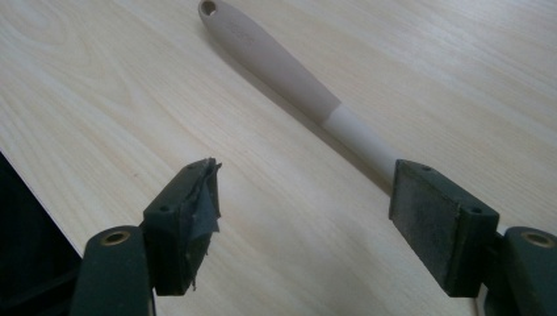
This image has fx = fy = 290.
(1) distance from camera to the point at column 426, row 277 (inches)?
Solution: That's 5 inches.
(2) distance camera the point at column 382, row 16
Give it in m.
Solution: I'd say 0.20 meters.
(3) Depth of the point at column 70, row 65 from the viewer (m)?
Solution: Depth: 0.18 meters.
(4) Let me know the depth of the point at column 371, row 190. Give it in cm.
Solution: Its depth is about 14 centimeters.
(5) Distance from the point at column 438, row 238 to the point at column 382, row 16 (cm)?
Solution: Best guess: 18 centimeters.
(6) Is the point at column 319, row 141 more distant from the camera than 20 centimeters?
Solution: no
